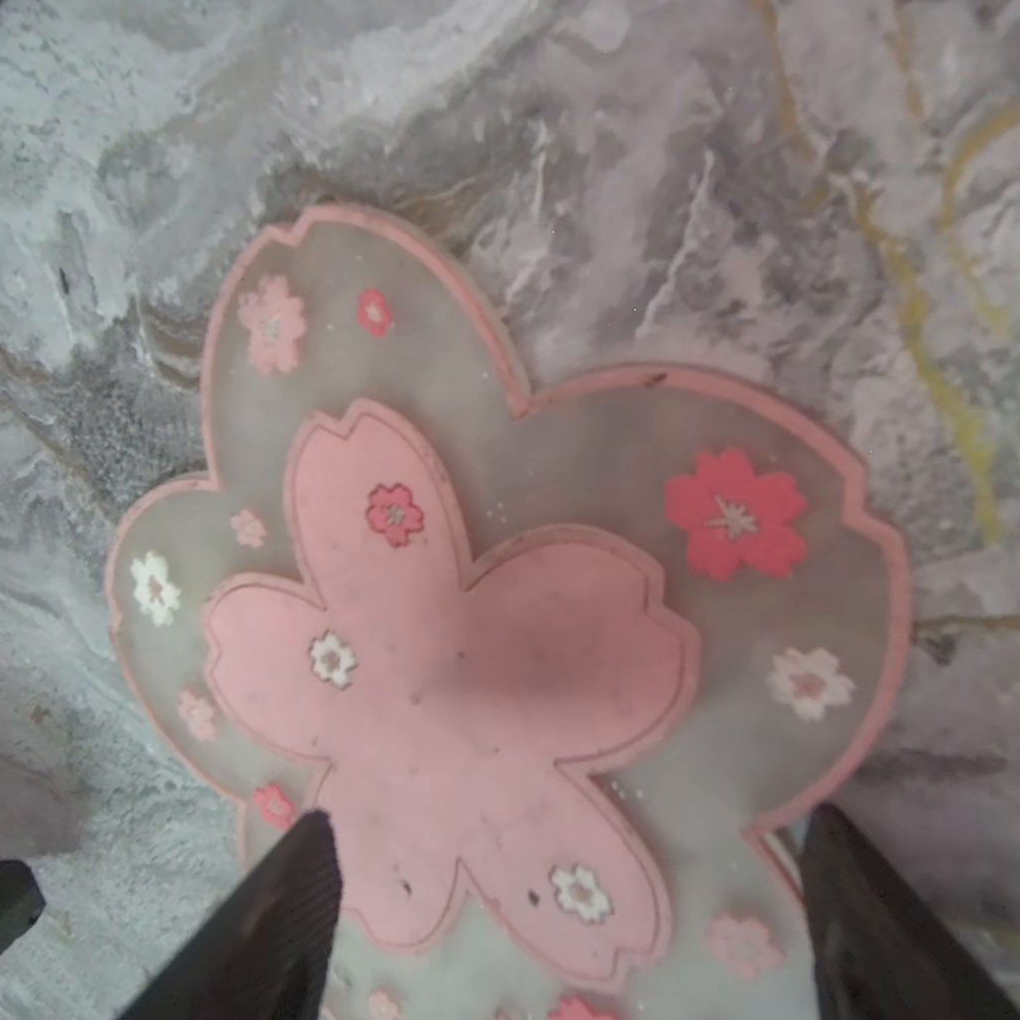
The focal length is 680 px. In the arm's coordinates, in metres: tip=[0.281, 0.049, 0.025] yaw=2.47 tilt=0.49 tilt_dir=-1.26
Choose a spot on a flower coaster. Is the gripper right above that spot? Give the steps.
Flower coaster: pixel (521, 624)
Where the gripper would land: (595, 779)
Gap right in the picture: about -0.013 m
Gap up in the picture: about 0.023 m
Picture right, in the arm's axes = (cos(yaw), sin(yaw)) = (cos(2.47), sin(2.47)) = (-0.783, 0.622)
Picture up, in the arm's axes = (-sin(yaw), cos(yaw)) = (-0.622, -0.783)
Move = gap right * picture right + gap up * picture up = -0.013 * (-0.783, 0.622) + 0.023 * (-0.622, -0.783) = (-0.004, -0.026) m
Target = tip + move = (0.281, 0.049) + (-0.004, -0.026) = (0.277, 0.023) m
Distance to move = sqrt((-0.004)^2 + (-0.026)^2) = 0.026 m
Lined up (within 0.02 m)? 0.026 >= 0.02, so no
